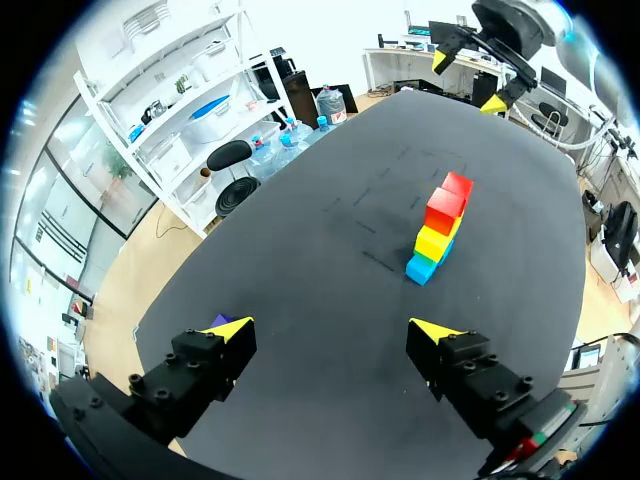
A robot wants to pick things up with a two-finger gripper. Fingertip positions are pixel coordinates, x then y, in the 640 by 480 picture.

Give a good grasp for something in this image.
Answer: [[422, 205], [466, 229]]

